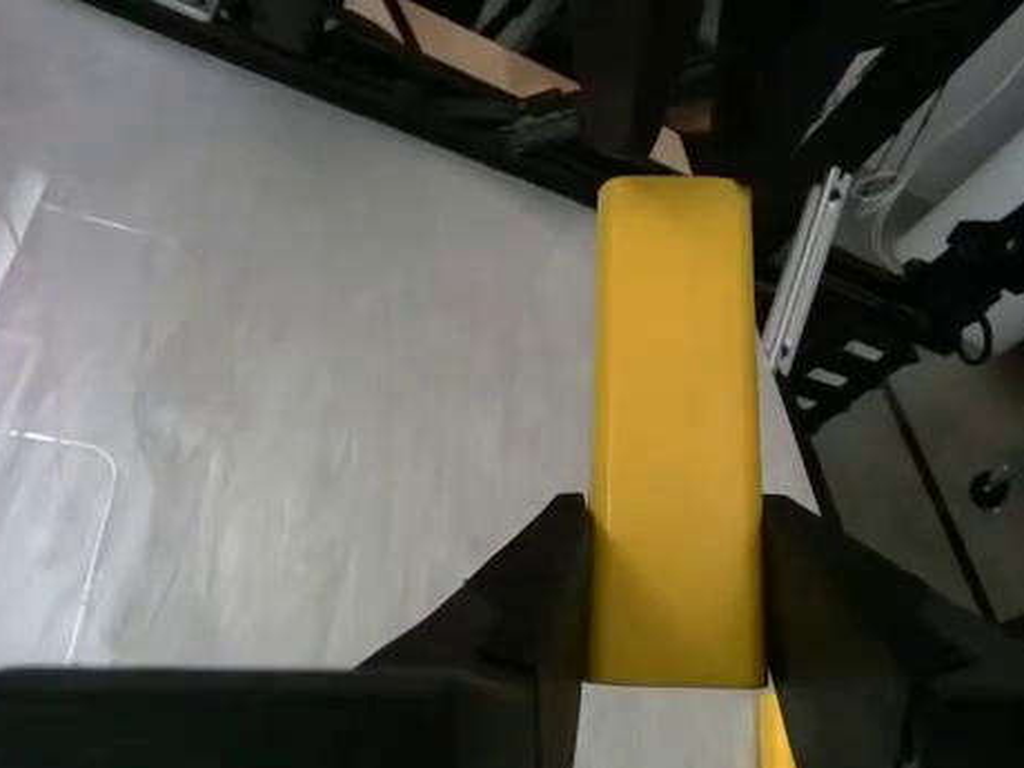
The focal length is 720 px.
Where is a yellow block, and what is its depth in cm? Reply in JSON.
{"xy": [677, 635], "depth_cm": 9.4}
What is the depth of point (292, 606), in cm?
26.2
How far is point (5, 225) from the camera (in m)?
0.287
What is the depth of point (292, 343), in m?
0.327
